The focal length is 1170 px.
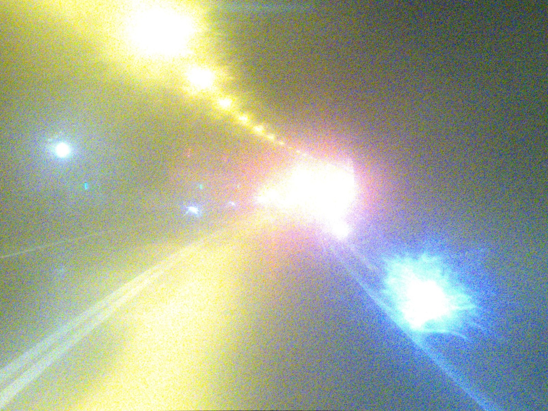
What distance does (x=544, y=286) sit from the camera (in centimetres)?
1371

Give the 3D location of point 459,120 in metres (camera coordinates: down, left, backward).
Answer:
(-1.50, -3.31, -20.99)

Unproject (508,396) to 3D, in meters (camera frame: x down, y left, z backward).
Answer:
(1.31, -1.62, -8.10)

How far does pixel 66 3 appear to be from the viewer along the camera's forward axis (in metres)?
22.5

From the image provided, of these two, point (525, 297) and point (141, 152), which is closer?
point (525, 297)

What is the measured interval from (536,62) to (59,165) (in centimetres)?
3246

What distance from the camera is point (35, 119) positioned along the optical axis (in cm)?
4461

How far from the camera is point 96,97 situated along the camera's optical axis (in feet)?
148

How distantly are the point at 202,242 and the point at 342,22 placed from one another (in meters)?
7.44

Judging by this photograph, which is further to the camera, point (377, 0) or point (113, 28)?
point (113, 28)

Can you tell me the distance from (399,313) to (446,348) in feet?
10.4

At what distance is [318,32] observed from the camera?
2754 cm

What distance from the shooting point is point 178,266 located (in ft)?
71.4

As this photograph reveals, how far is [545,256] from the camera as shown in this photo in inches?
548

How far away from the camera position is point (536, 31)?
45.4 feet

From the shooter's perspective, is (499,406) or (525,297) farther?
(525,297)

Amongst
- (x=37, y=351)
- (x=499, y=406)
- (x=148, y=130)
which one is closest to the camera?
(x=499, y=406)

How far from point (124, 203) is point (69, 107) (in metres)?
17.4

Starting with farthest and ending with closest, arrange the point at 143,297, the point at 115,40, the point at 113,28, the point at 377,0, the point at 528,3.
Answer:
1. the point at 115,40
2. the point at 113,28
3. the point at 377,0
4. the point at 143,297
5. the point at 528,3

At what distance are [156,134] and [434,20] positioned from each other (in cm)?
4631

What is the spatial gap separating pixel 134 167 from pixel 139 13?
4230 cm

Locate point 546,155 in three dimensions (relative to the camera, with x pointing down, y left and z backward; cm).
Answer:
(-61, -330, -1427)

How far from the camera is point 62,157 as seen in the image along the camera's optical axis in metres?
44.8
